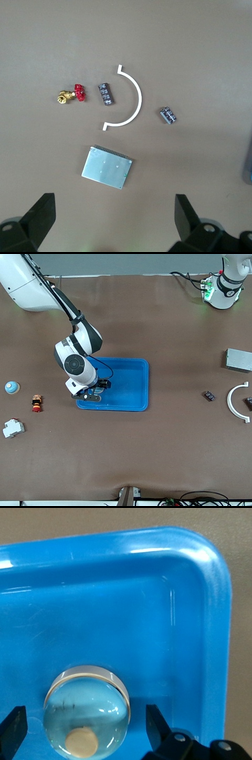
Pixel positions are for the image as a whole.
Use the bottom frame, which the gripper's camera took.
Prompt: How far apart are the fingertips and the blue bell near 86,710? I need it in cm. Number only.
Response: 4.3

